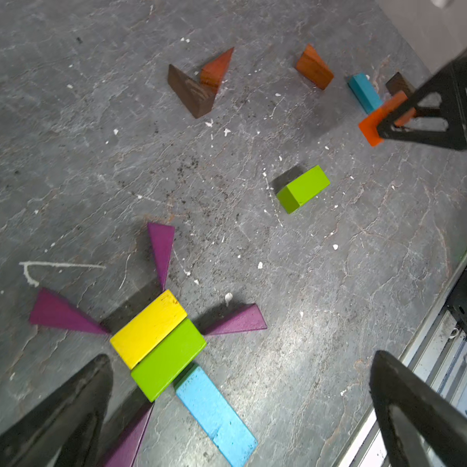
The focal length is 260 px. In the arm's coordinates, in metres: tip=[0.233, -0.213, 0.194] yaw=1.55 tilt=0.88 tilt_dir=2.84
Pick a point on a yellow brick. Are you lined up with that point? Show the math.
Yellow brick: pixel (134, 341)
Spot straight below the gripper: (189, 346)
Offset right in the image: about -0.046 m
Offset up in the image: about 0.004 m
Image right, in the arm's axes = (cos(yaw), sin(yaw)) = (cos(1.55), sin(1.55)) = (0.021, 1.000)
Image up, in the arm's axes = (-sin(yaw), cos(yaw)) = (-1.000, 0.021)
Move = offset right * image right + offset up * image up = -0.046 * (0.021, 1.000) + 0.004 * (-1.000, 0.021) = (-0.005, -0.046) m
Goal = tip + move = (0.233, -0.213) + (-0.005, -0.046) = (0.228, -0.259) m
Length of the move = sqrt((-0.005)^2 + (-0.046)^2) = 0.046 m
Lined up (within 0.02 m)? 0.046 >= 0.02, so no
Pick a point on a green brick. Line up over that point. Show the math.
Green brick: pixel (163, 364)
Spot straight below the gripper: (189, 346)
Offset right in the image: about -0.022 m
Offset up in the image: about -0.012 m
Image right, in the arm's axes = (cos(yaw), sin(yaw)) = (cos(1.55), sin(1.55)) = (0.021, 1.000)
Image up, in the arm's axes = (-sin(yaw), cos(yaw)) = (-1.000, 0.021)
Move = offset right * image right + offset up * image up = -0.022 * (0.021, 1.000) + (-0.012) * (-1.000, 0.021) = (0.012, -0.022) m
Goal = tip + move = (0.233, -0.213) + (0.012, -0.022) = (0.245, -0.235) m
Length of the move = sqrt(0.012^2 + (-0.022)^2) = 0.025 m
Lined up before the move (within 0.02 m)? 0.025 >= 0.02, so no
